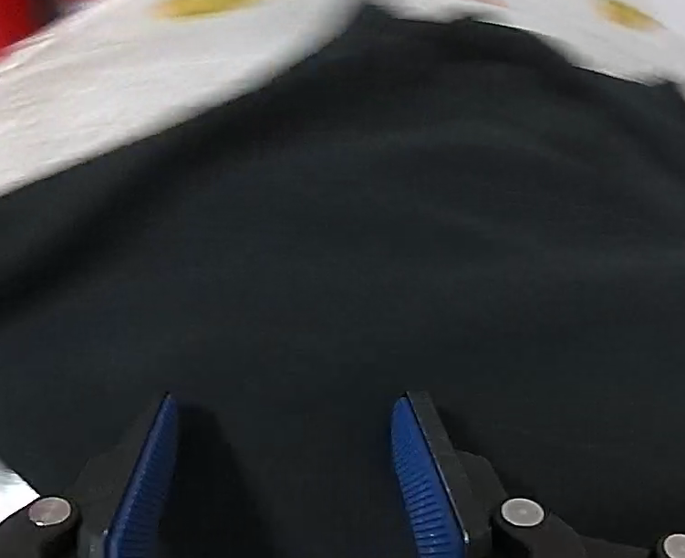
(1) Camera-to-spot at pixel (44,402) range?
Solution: 14.6cm.
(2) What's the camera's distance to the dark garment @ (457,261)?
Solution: 18.0cm.
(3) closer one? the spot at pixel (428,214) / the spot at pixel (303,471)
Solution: The spot at pixel (303,471).
